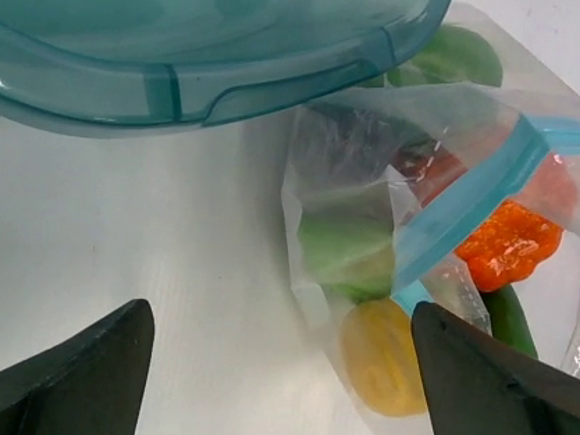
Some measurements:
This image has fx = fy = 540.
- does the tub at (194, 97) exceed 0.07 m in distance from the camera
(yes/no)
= Yes.
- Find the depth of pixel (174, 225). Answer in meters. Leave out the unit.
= 0.24
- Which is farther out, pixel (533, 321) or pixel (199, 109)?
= pixel (533, 321)
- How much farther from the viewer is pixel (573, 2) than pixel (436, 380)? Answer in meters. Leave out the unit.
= 0.43
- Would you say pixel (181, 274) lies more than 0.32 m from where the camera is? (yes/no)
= No.
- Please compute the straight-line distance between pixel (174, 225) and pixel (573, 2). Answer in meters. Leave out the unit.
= 0.51
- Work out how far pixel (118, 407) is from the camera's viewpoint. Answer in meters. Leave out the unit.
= 0.12
